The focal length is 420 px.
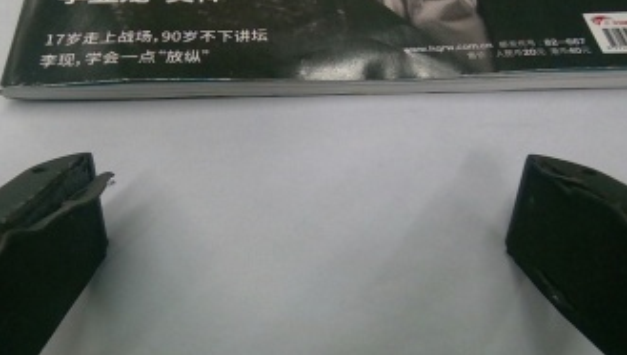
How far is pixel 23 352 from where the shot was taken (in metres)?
0.060

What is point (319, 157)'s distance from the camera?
0.112 meters

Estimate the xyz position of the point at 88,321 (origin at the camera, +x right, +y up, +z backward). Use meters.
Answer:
(-0.047, -0.030, -0.082)

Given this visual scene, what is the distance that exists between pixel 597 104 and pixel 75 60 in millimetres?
150

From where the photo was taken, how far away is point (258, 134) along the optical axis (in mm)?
113

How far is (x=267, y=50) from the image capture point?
0.116m

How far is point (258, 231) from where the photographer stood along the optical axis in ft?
0.335

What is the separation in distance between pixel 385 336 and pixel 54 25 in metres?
0.122

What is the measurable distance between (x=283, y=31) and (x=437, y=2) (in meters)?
0.049

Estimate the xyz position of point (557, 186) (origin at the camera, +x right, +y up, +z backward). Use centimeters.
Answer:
(4.5, -0.2, -8.0)

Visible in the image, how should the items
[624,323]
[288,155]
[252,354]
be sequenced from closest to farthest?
[624,323] < [252,354] < [288,155]

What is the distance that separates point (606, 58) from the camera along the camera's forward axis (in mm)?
127

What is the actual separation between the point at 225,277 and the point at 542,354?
7.3 cm

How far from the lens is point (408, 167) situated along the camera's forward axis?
11.3 cm

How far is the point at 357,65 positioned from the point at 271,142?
0.032m

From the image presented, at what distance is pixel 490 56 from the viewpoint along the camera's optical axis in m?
0.123

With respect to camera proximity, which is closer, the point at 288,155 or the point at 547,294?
the point at 547,294

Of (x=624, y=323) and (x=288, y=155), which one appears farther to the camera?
(x=288, y=155)

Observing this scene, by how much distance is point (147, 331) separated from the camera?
0.090 meters

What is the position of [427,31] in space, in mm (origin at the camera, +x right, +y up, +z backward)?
(33, 43, -124)

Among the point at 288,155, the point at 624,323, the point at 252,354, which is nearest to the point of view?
the point at 624,323

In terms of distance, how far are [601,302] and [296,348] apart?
5.8cm
